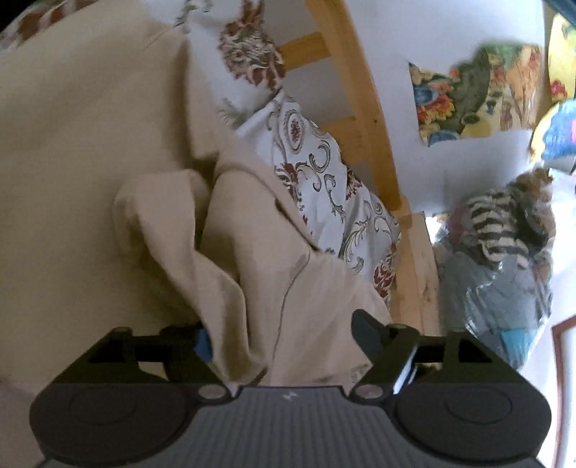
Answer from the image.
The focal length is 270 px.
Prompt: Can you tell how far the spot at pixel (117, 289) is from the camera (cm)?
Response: 13.6 centimeters.

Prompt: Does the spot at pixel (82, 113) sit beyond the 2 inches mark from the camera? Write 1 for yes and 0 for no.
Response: 1

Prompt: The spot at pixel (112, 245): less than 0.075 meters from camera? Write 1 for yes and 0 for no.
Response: 0

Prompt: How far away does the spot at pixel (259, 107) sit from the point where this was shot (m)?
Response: It's 0.310 meters away.

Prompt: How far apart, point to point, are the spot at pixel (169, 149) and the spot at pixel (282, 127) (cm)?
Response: approx 21.6 centimeters

